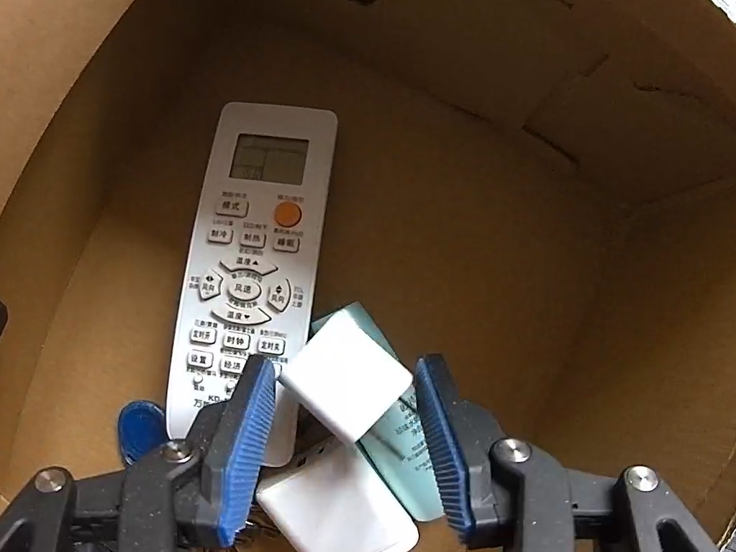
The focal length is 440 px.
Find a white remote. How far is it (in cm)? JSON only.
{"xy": [249, 281], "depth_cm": 14.9}
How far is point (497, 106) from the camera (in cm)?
16.2
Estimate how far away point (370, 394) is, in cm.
11.6
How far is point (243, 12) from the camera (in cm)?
17.5
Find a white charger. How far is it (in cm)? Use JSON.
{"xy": [333, 508], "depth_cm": 13.6}
